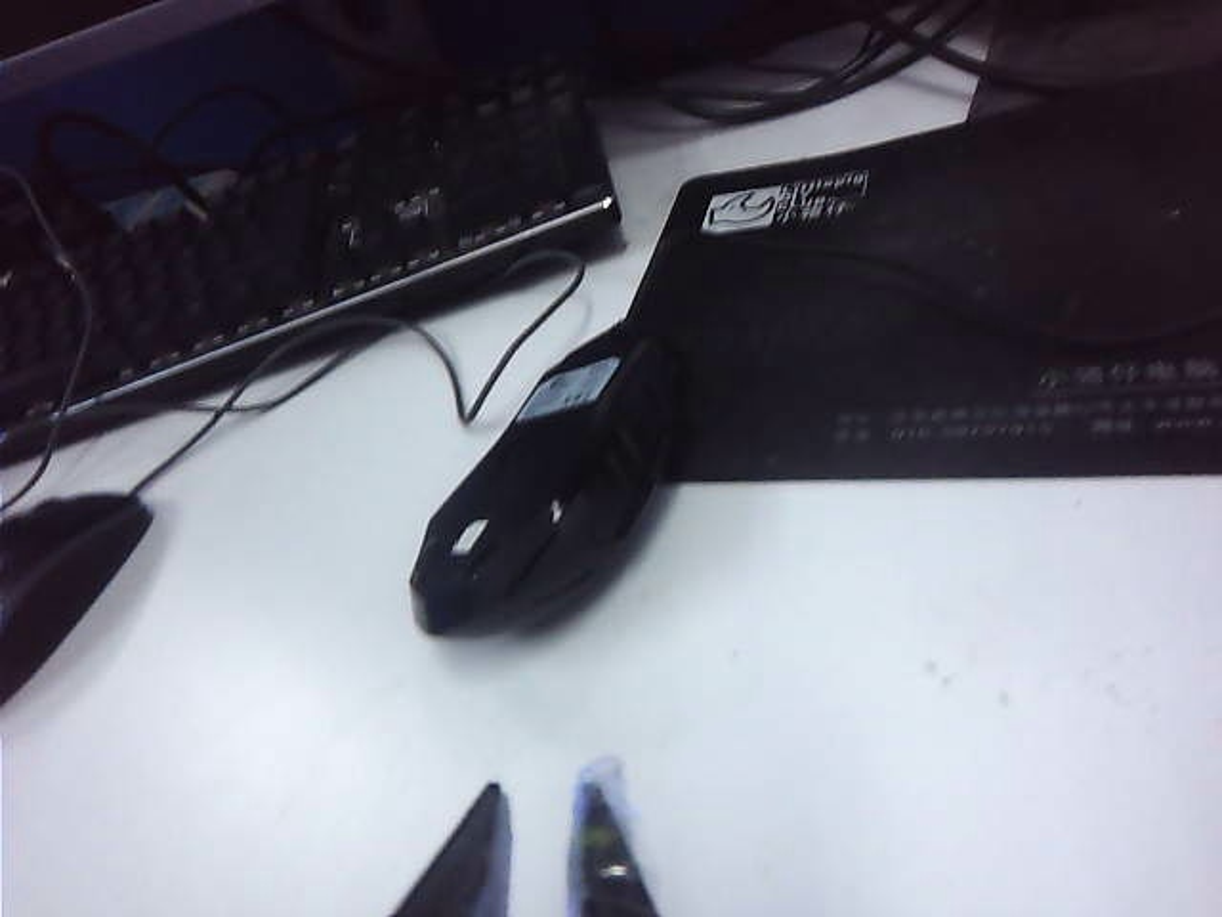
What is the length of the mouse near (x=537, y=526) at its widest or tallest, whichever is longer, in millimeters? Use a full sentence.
The length of the mouse near (x=537, y=526) is about 106 millimeters.
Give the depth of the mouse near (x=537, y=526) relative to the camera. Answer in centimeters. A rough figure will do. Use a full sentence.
In camera coordinates, the mouse near (x=537, y=526) has a depth of 23 centimeters.
